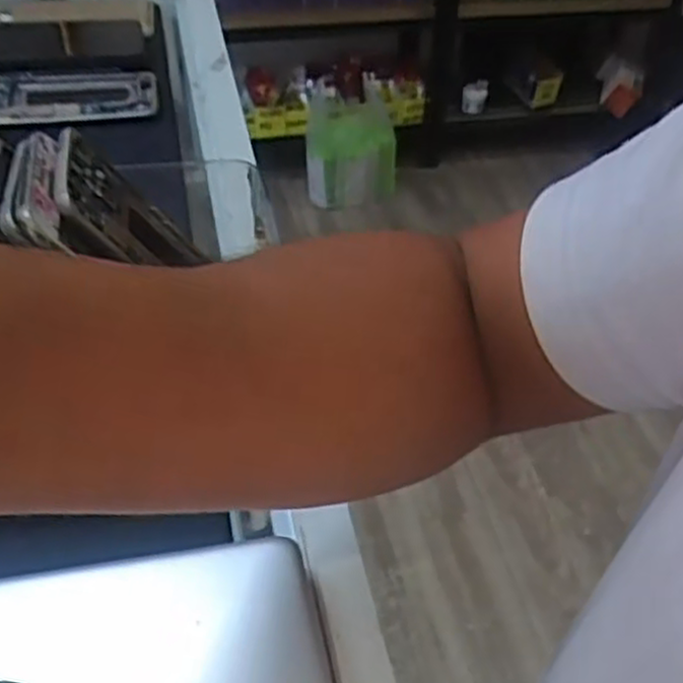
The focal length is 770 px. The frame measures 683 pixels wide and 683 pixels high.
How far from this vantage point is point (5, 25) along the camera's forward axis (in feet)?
2.303

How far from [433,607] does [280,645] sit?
4.147 ft

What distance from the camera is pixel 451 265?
30.4cm

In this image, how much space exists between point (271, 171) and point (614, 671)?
228.2 cm

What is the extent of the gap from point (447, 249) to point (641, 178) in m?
0.084

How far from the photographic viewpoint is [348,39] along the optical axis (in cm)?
233.0

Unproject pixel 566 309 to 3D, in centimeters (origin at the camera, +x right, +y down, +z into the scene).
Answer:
(7.7, -1.0, 26.0)

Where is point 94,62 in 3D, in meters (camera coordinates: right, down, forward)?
(-0.205, -0.229, 0.689)

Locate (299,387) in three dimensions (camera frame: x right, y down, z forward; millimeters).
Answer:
(-12, 15, 231)

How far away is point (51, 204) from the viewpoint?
0.338 metres

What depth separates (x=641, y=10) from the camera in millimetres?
2363

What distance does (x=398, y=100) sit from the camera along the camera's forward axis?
2.457 metres

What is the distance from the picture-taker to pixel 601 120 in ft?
8.874

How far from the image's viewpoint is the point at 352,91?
2362mm

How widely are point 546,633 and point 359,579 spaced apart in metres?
1.193

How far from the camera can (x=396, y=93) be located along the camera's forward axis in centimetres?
246.0
